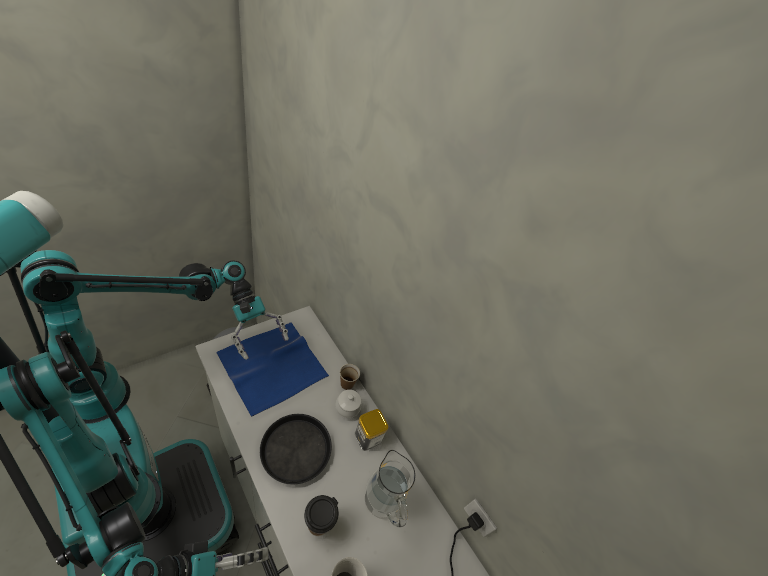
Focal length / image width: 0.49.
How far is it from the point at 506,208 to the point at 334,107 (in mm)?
605

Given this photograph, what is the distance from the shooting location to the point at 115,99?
1331 millimetres

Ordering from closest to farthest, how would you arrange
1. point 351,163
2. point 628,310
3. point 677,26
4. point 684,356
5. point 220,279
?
point 677,26, point 684,356, point 628,310, point 351,163, point 220,279

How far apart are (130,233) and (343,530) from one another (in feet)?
4.786

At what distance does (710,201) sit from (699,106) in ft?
0.352

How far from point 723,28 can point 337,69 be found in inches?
31.35

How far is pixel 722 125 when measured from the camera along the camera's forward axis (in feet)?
1.402

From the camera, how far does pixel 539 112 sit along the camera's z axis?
23.26 inches

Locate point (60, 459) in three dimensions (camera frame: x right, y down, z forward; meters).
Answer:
(-0.590, 0.313, 0.715)

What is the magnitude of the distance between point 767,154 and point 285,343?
4.542ft

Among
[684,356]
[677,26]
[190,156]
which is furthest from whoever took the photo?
[190,156]

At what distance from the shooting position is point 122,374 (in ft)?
7.117

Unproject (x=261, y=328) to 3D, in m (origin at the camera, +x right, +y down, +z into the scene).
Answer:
(-0.478, 0.158, 1.529)

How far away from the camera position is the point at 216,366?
1.382 metres

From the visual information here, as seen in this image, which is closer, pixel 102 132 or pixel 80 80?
pixel 80 80

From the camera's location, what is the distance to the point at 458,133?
730 millimetres

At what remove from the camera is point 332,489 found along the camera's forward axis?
46.56 inches

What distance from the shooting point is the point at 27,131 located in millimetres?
1257

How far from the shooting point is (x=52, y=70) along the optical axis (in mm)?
1192

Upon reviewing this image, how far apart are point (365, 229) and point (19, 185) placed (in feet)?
4.055

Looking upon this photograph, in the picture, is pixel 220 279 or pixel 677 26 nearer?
pixel 677 26

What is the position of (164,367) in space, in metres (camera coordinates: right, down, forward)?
(-1.258, 0.456, 2.245)

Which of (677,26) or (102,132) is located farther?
(102,132)
